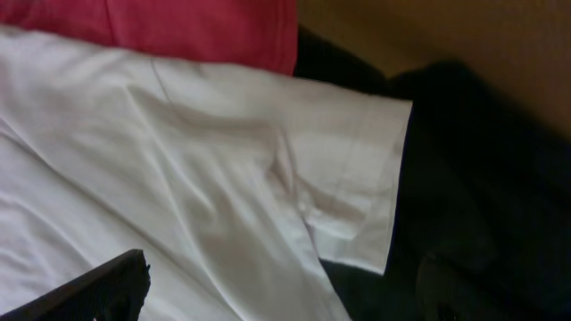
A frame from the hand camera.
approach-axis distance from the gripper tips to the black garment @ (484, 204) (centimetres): 5
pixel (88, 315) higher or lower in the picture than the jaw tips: lower
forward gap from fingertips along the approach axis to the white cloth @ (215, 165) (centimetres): 8
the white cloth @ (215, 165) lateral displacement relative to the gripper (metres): 0.04 to the left
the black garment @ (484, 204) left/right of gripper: right
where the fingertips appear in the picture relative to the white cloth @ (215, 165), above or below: below
